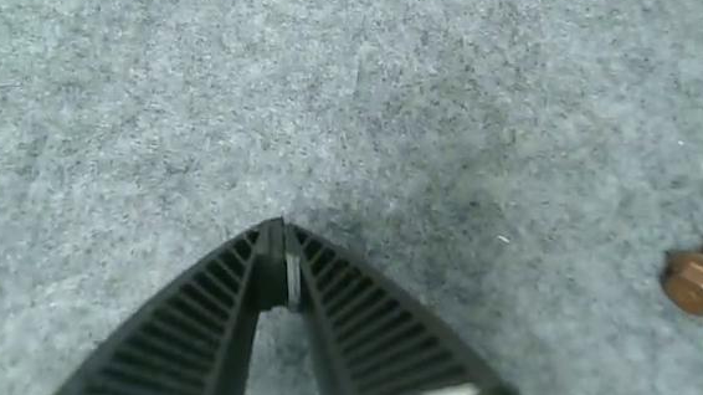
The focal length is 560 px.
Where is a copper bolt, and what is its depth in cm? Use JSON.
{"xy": [691, 271], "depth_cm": 16.8}
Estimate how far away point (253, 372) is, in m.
0.156
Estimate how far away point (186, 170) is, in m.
0.176
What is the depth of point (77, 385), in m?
0.080
